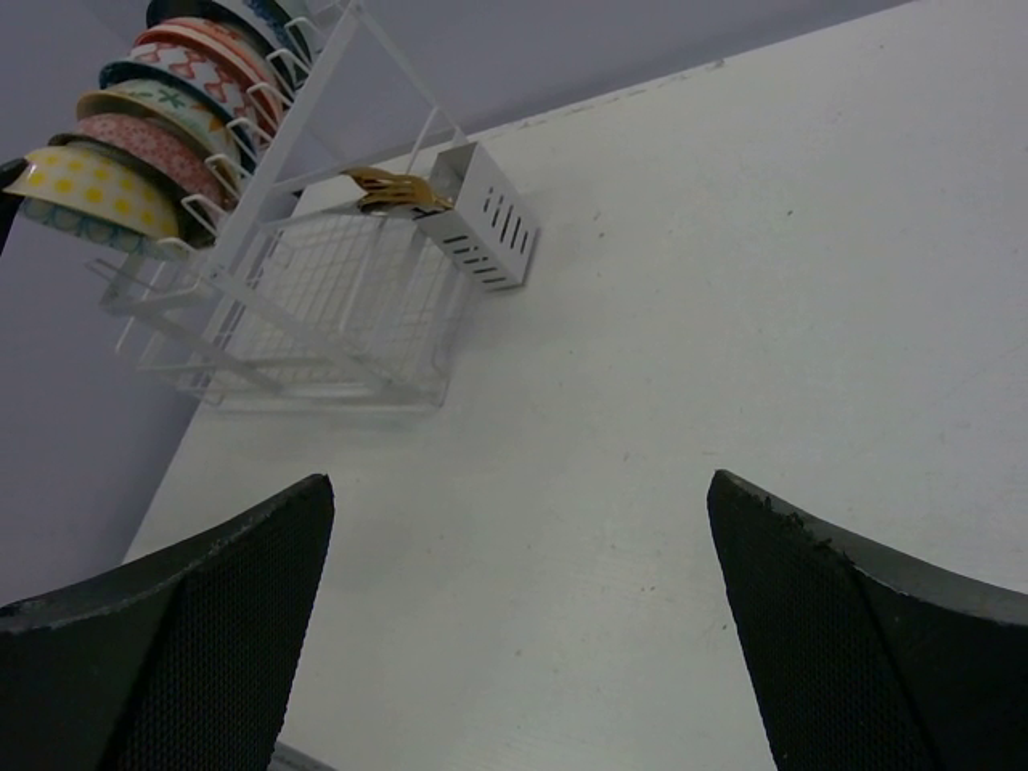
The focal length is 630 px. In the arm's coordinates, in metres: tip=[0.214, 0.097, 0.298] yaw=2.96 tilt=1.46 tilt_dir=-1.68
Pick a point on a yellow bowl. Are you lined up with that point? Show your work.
Yellow bowl: pixel (73, 177)
Going straight down, the gripper lands at: (786, 660)
Gap right in the picture: about -0.313 m
Gap up in the picture: about 0.266 m
Picture right, in the arm's axes = (cos(yaw), sin(yaw)) = (cos(2.96), sin(2.96)) = (-0.984, 0.181)
Picture up, in the arm's axes = (-sin(yaw), cos(yaw)) = (-0.181, -0.984)
Move = gap right * picture right + gap up * picture up = -0.313 * (-0.984, 0.181) + 0.266 * (-0.181, -0.984) = (0.260, -0.318) m
Target = tip + move = (0.214, 0.097) + (0.260, -0.318) = (0.474, -0.221) m
Distance to move = sqrt(0.260^2 + (-0.318)^2) = 0.411 m
Lined up (within 0.02 m)? 0.411 >= 0.02, so no
